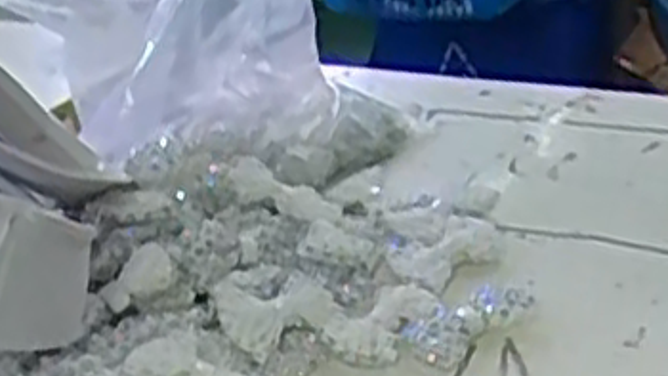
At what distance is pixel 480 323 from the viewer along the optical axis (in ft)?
1.707

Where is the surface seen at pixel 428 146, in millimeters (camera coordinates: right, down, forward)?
(55, -24, 702)

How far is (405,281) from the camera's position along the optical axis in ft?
1.819

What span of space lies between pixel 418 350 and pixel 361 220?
119 mm

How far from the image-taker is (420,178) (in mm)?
649

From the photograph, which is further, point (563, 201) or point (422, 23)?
point (422, 23)

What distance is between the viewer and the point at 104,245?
56.6 cm

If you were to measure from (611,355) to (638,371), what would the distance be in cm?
1.5

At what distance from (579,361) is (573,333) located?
2.2cm

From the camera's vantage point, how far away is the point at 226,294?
1.748ft

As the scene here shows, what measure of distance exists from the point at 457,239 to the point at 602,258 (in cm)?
7.0

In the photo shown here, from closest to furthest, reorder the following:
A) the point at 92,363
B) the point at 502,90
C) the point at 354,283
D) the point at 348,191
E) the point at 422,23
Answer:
1. the point at 92,363
2. the point at 354,283
3. the point at 348,191
4. the point at 502,90
5. the point at 422,23

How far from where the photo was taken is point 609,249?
0.571m

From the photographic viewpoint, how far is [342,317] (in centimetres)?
54.0

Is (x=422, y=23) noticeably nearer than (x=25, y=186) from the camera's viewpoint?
No

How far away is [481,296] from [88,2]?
266 mm

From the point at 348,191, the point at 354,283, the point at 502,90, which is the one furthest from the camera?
the point at 502,90

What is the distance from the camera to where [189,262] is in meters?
0.551

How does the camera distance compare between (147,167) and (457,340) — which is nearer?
(457,340)

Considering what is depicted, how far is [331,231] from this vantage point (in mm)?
577

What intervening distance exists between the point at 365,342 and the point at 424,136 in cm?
21.6

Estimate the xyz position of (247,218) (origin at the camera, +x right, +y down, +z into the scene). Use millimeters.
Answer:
(-42, 15, 595)

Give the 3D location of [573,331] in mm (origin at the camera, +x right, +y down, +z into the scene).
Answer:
(102, 61, 510)
